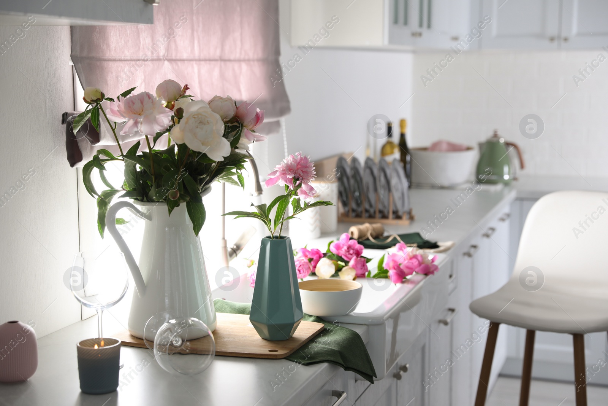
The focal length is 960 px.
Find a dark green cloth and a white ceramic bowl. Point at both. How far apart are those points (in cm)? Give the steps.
Dark green cloth: at (322, 344), depth ≈ 193.0 cm
White ceramic bowl: at (442, 167), depth ≈ 397.8 cm
Difference in the image plane ≈ 68.6 cm
Depth difference = 397.8 − 193.0 = 204.8 cm
Straight-line distance = √(difference in the image plane² + depth difference²) = √(68.6² + 204.8²) = 216.0 cm
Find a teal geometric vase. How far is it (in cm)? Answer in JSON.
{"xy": [276, 292], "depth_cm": 190.5}
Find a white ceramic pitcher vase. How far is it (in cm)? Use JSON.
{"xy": [165, 266], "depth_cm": 188.8}
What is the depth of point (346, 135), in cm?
368.5
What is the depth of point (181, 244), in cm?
189.9
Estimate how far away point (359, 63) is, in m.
3.773
